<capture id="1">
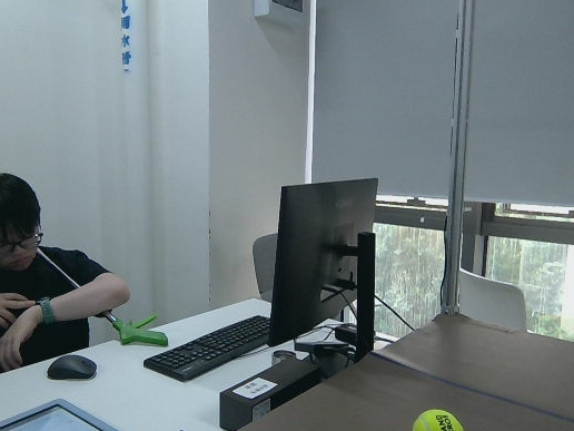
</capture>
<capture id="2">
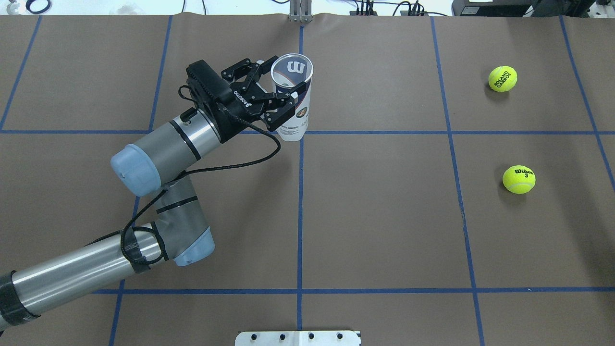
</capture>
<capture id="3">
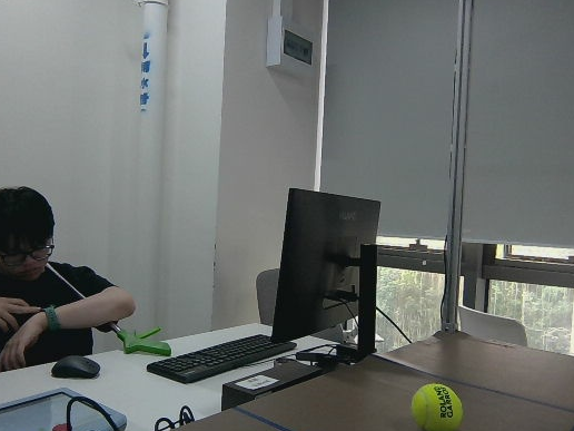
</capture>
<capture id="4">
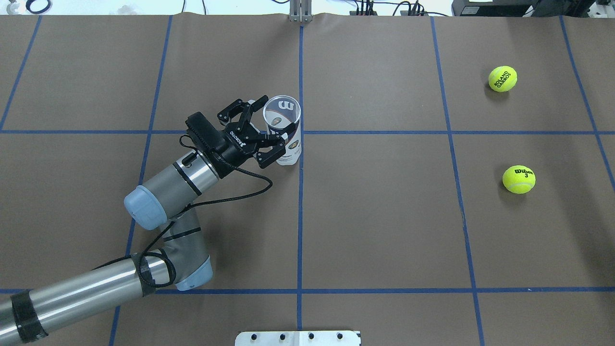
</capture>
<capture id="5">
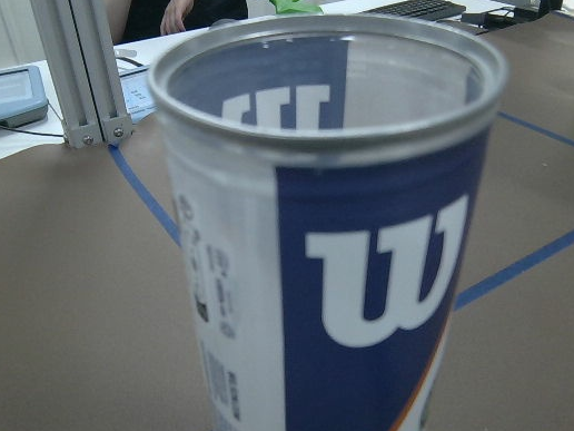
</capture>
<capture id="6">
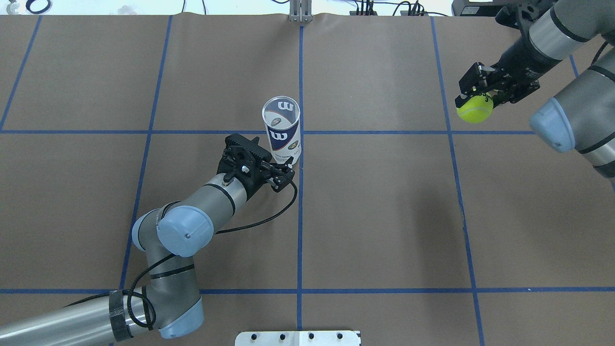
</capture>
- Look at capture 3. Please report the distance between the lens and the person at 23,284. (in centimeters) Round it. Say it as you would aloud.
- One hundred fifty centimetres
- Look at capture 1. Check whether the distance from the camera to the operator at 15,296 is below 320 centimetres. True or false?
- True
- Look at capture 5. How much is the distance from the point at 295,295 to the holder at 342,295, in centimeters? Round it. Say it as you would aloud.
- One centimetre
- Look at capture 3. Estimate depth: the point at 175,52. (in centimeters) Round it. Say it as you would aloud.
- Two hundred sixty-five centimetres
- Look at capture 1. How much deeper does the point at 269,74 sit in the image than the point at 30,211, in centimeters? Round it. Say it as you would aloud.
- One hundred twenty-five centimetres
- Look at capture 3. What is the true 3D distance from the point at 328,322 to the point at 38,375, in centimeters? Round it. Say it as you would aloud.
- Sixty-eight centimetres
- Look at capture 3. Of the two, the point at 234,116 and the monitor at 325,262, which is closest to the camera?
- The monitor at 325,262
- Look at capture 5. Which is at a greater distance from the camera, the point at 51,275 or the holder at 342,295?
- The point at 51,275
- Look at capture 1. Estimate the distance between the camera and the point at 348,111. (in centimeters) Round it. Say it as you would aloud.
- Two hundred ninety-three centimetres
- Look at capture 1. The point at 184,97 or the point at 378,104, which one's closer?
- The point at 184,97
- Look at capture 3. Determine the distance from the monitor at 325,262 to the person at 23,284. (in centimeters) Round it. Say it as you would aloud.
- Ninety-two centimetres
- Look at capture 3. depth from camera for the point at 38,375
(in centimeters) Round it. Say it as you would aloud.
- One hundred fifteen centimetres
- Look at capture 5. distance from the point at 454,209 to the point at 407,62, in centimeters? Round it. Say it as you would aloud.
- Five centimetres
